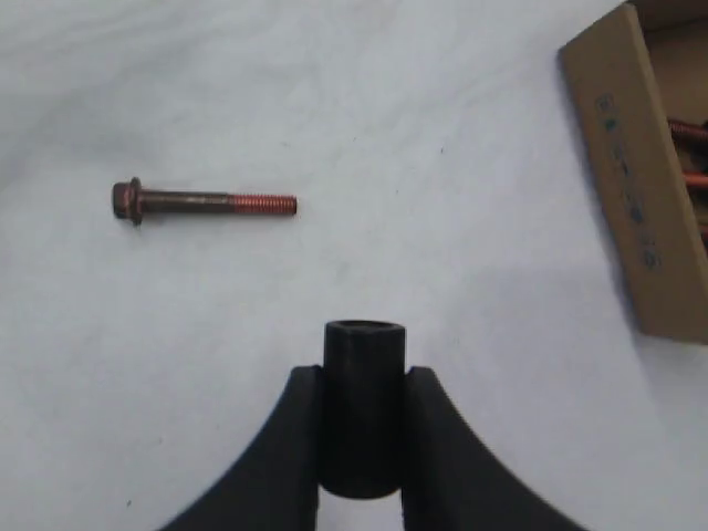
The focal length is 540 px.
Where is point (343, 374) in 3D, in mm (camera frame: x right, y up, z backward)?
(-3, -27, -111)

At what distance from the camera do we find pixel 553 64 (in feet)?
0.860

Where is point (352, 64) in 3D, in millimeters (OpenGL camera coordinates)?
(-3, 81, -248)

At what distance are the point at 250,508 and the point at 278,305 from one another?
0.580 ft

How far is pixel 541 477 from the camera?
0.848 feet

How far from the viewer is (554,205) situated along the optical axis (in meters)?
0.261

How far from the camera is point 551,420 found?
260 mm

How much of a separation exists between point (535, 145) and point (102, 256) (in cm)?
20.2

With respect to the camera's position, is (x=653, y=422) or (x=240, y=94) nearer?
(x=240, y=94)

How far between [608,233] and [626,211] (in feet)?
0.058

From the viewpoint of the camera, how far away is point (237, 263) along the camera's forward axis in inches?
9.47

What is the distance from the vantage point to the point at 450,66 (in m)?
0.255

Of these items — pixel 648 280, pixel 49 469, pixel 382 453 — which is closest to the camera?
pixel 382 453

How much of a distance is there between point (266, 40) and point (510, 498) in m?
0.221

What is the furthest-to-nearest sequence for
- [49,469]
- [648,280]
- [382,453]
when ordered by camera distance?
[648,280], [49,469], [382,453]

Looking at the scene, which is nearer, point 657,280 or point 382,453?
point 382,453

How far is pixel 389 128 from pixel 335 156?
0.093 ft

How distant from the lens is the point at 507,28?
0.259m

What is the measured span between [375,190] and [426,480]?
7.01 inches

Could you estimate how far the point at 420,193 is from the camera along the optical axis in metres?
0.252

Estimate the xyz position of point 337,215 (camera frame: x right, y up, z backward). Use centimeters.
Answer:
(-1.0, 1.3, -24.7)

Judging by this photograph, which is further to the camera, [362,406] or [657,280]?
[657,280]

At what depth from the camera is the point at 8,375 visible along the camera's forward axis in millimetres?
226
